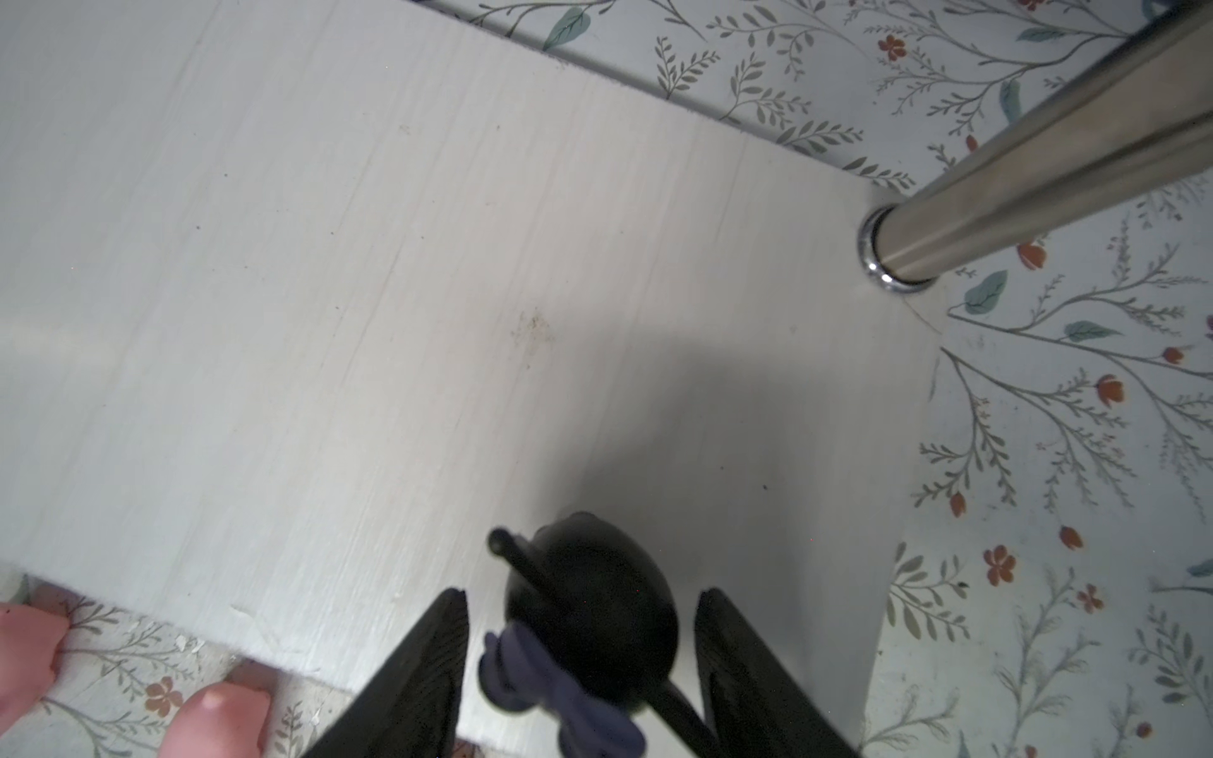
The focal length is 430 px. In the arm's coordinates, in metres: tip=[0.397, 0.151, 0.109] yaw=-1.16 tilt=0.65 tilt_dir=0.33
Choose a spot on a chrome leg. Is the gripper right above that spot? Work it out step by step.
Chrome leg: pixel (1050, 165)
Spot straight below the gripper: (573, 572)
Gap right in the image ≈ 0.107 m
Gap up in the image ≈ 0.092 m
Image right, in the arm's axes = (cos(yaw), sin(yaw)) = (cos(-1.16), sin(-1.16)) = (0.399, -0.917)
Image up, in the arm's axes = (-sin(yaw), cos(yaw)) = (0.917, 0.399)
Move = gap right × image right + gap up × image up = 0.107 × (0.399, -0.917) + 0.092 × (0.917, 0.399) = (0.127, -0.061) m
Goal = tip + move = (0.397, 0.151) + (0.127, -0.061) = (0.524, 0.090) m
Length of the move = √(0.127² + (-0.061)²) = 0.141 m
Lined up (within 0.02 m)? 0.141 ≥ 0.02, so no
